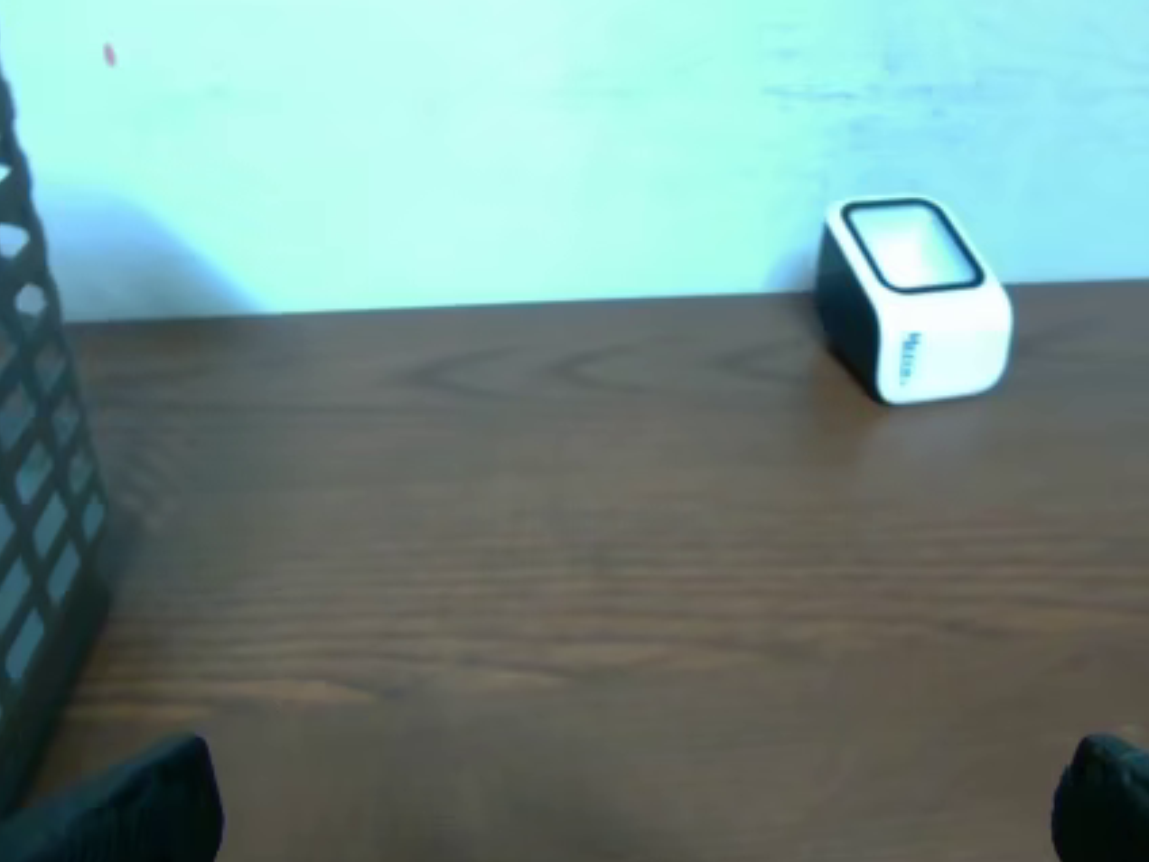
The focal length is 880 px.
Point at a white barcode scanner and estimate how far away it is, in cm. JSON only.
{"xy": [914, 307], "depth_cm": 50.4}
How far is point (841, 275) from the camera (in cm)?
54.2
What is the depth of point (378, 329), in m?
0.600
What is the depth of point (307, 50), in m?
0.524
